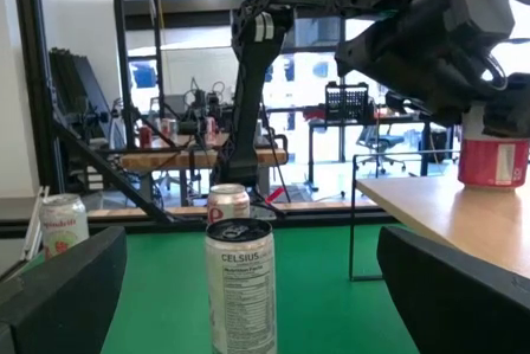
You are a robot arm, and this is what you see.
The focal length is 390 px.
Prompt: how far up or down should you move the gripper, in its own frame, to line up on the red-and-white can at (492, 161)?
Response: Down by 7.0 centimetres.

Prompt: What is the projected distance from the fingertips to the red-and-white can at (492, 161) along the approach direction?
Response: 30.6 centimetres.

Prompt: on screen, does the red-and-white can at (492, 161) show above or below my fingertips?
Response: Above.

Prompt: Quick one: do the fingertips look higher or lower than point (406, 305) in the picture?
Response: Higher.

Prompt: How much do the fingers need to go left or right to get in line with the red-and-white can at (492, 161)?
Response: Right by 28.3 centimetres.

